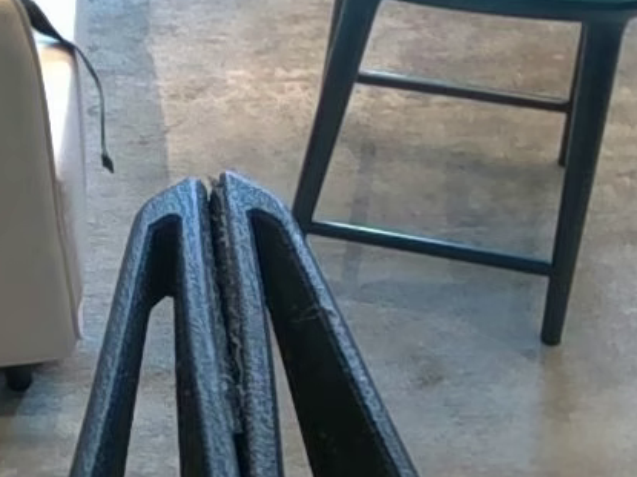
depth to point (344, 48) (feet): 3.9
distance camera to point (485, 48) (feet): 6.2
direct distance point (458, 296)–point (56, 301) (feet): 2.1
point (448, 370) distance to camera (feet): 4.6
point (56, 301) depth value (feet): 3.6
